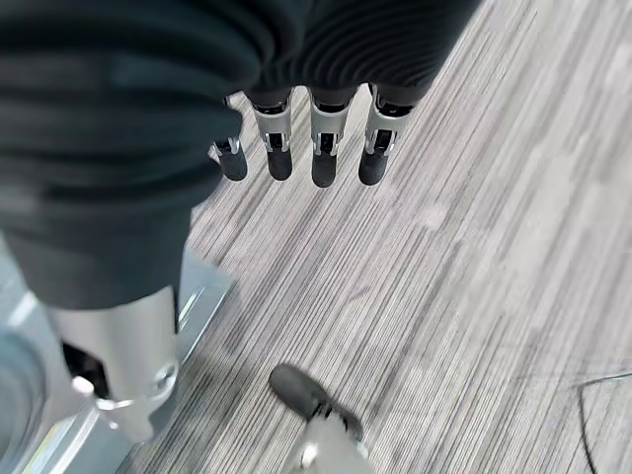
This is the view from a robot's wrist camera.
Of point (378,30) and point (453,351), which one is farther from the camera?
A. point (378,30) B. point (453,351)
Answer: B
Tell me the distance between the camera and point (267,317).
A. 33.0 cm B. 207.4 cm C. 112.4 cm D. 60.9 cm
Answer: D
Tell me how far into the scene point (518,445) sits, measured from the camera.
A. 30.3 cm B. 56.3 cm
Answer: B
How far from the camera would you say point (568,301) is?
A. 62.0 cm B. 36.7 cm C. 21.8 cm D. 12.9 cm
Answer: A
What's the length of the vector from point (518,445) to point (399,240)?
A. 11.0 cm B. 42.8 cm C. 21.7 cm D. 5.6 cm
Answer: B
how far away is point (399,240) from the camera in this shot
A. 63.9 cm B. 95.7 cm
Answer: A
How distant is point (568,301) from point (378,30)?
A. 19.9 cm B. 148.9 cm C. 38.9 cm D. 76.1 cm
Answer: D
how far away is point (485,306) from the camera in this shot
A. 493.7 cm B. 123.1 cm C. 61.5 cm D. 246.5 cm
Answer: C
